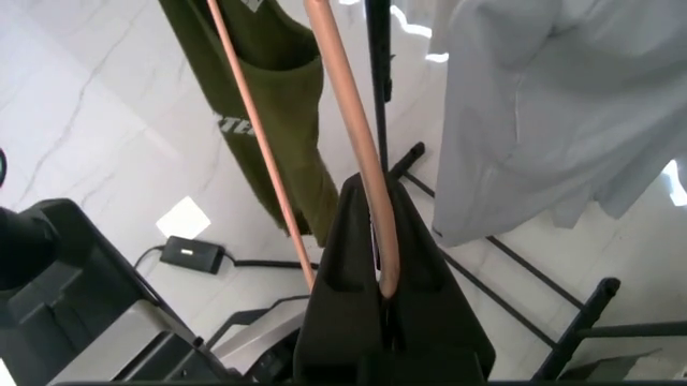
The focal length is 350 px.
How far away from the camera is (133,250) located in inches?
48.69

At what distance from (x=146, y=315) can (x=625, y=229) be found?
1.341 meters

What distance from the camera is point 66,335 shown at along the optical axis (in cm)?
37.9

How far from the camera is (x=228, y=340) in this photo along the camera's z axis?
88.2 cm

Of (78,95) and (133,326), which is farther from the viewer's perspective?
(78,95)

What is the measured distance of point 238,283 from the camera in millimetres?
1156

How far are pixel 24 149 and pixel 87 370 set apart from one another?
5.331 ft

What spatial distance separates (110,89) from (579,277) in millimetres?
2008

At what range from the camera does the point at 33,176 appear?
1.410m

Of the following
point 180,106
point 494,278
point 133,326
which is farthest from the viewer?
point 180,106

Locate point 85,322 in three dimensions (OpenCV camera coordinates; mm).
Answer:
(-291, 145, 384)

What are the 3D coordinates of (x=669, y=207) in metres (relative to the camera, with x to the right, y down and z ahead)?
(1.065, 0.044, 1.107)

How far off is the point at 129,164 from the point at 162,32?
0.718m

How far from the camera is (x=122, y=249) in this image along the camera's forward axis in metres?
1.241

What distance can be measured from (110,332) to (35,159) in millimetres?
1535

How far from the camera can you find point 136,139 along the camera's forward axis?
1.431 metres

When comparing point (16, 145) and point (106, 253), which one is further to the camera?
point (16, 145)

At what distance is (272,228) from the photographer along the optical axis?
1.212m

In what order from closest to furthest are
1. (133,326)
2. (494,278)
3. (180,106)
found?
(133,326) < (494,278) < (180,106)

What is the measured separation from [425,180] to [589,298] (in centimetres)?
60.3

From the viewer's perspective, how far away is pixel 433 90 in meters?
1.317

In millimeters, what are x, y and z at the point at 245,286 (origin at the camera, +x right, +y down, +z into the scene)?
(-323, 310, 1149)

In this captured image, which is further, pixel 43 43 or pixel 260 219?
pixel 43 43
